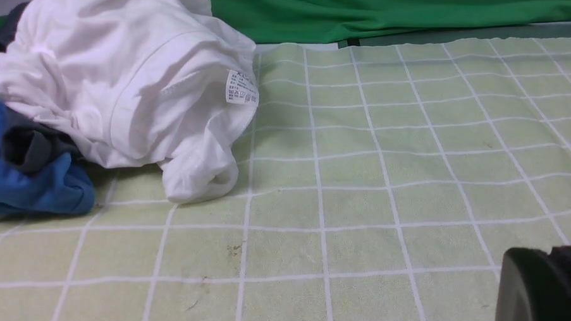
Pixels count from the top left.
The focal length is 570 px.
Input: Check whether the surface at (325, 211) lies at a greater depth than the surface at (243, 301). True or false?
Output: True
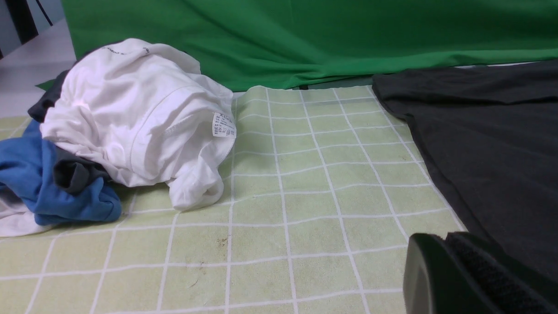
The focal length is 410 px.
Input: Check whether the surface at (384, 296) lies at a greater depth than the surface at (445, 110). True or false?
Output: False
